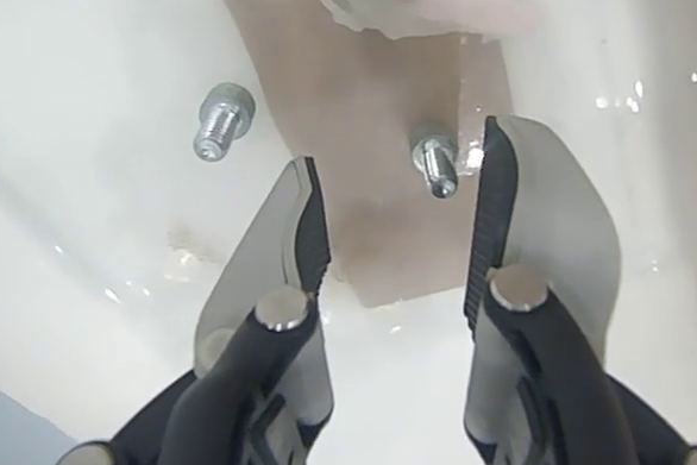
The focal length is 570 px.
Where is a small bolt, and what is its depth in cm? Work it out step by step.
Position in the image: (227, 112)
Endpoints: (210, 161), (236, 84)
Span in pixels = √((236 - 210)² + (161 - 84)²) = 81 px
True span ≈ 2.1 cm
Distance from the camera = focal length × true span / span in pixels = 570 × 2.1 / 81 = 14.8 cm
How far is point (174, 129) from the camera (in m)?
0.15
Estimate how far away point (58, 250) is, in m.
0.17
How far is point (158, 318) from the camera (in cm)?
19.0
